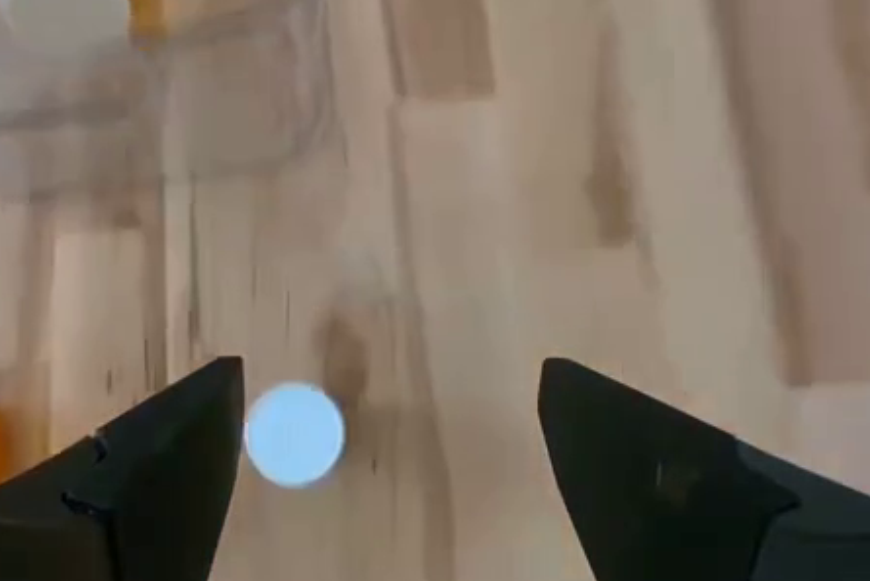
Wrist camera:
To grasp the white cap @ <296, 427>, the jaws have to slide left.
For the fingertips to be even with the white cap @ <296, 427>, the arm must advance 48 millimeters.
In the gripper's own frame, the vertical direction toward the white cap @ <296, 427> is down.
